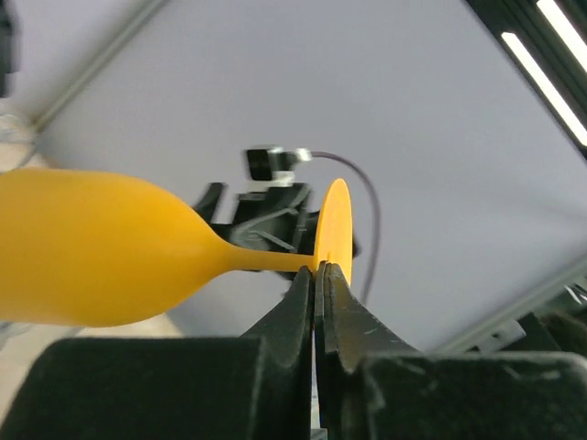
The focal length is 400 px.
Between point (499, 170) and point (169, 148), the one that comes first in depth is point (499, 170).
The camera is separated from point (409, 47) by 31.0 inches.
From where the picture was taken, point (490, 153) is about 31.0 inches away.
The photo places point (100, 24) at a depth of 34.5 inches.
